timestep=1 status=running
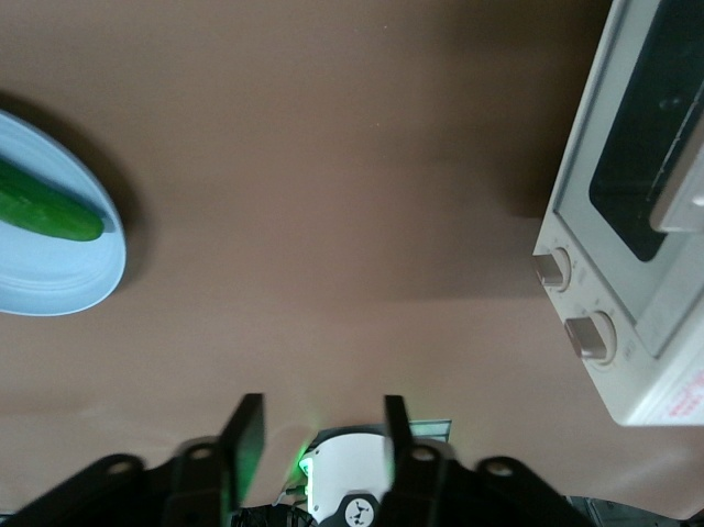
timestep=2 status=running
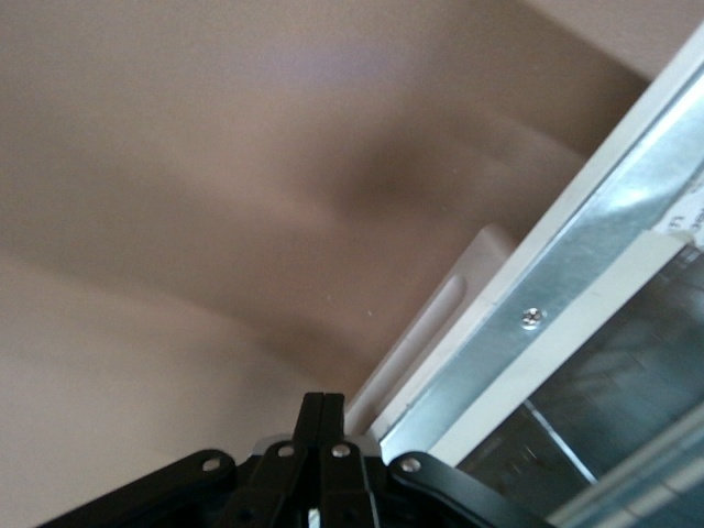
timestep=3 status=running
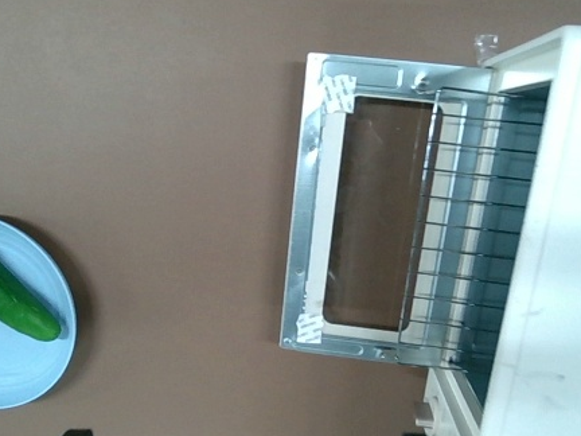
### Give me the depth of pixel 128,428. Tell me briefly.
Somewhere near 59.1 cm.

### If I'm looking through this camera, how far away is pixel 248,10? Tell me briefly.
Roughly 50.8 cm.

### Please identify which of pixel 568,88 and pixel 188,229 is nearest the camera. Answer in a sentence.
Pixel 568,88 is the nearer one.

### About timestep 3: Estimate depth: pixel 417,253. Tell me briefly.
52.5 cm from the camera.

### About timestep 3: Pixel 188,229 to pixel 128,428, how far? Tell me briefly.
25.4 cm or so.

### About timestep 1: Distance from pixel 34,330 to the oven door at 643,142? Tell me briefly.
Roughly 62.0 cm in a straight line.

